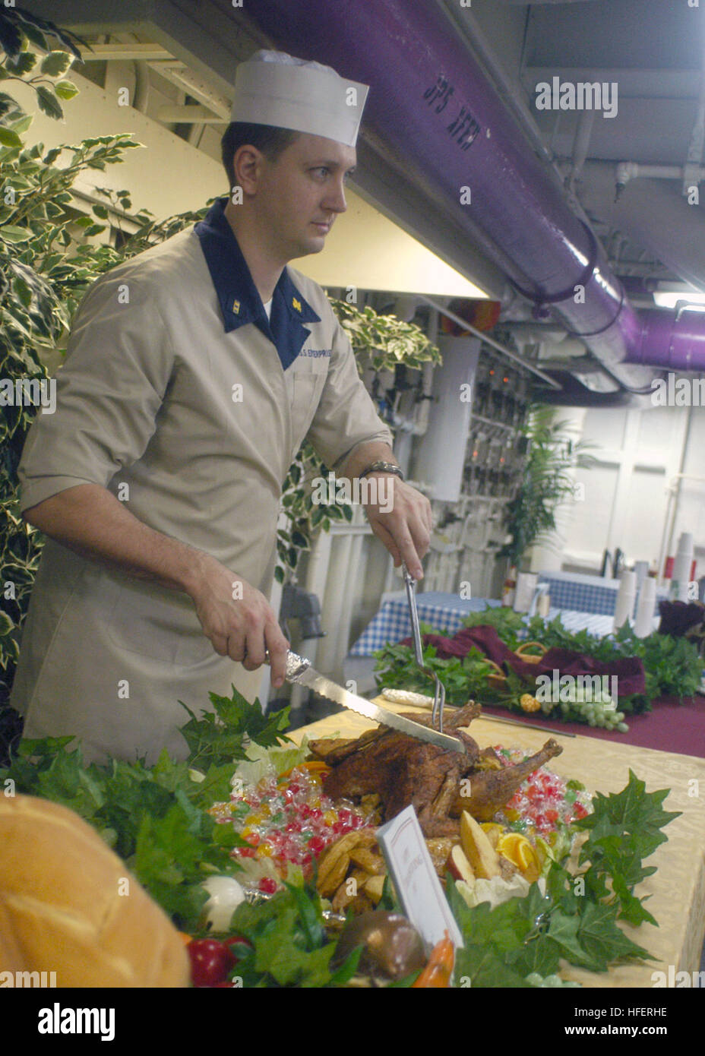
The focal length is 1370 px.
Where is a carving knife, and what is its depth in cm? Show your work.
Pixel: (364, 706)
Edge pixels: (267, 656), (463, 753)
Apparent size = sqrt((463 - 267)^2 + (753 - 656)^2) = 219 px
True size ≈ 30.1 cm
Distance = focal length * true size / apparent size = 1370 * 30.1 / 219 = 188.3 cm
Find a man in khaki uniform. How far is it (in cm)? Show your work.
Pixel: (200, 437)
Edge pixels: (95, 754), (317, 67)
Apparent size = sqrt((317 - 95)^2 + (754 - 67)^2) = 722 px
True size ≈ 114.0 cm
Distance = focal length * true size / apparent size = 1370 * 114.0 / 722 = 216.3 cm
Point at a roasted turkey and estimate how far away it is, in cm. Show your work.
Pixel: (426, 773)
Edge pixels: (312, 754), (557, 754)
Apparent size = 557 - 312 = 245 px
True size ≈ 36.5 cm
Distance = focal length * true size / apparent size = 1370 * 36.5 / 245 = 204.1 cm
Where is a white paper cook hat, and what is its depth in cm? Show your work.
Pixel: (298, 96)
Edge pixels: (235, 80), (361, 113)
Apparent size = sqrt((361 - 235)^2 + (113 - 80)^2) = 130 px
True size ≈ 21.1 cm
Distance = focal length * true size / apparent size = 1370 * 21.1 / 130 = 222.4 cm
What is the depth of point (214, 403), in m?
2.140
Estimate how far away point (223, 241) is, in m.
2.212
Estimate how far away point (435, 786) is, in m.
1.997
